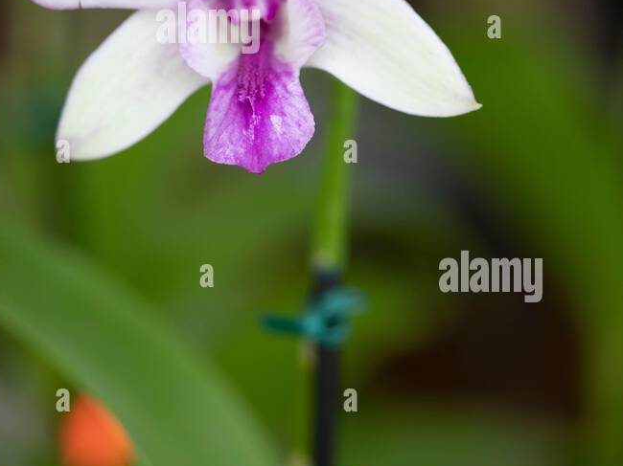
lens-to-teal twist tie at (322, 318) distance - 28.1 cm
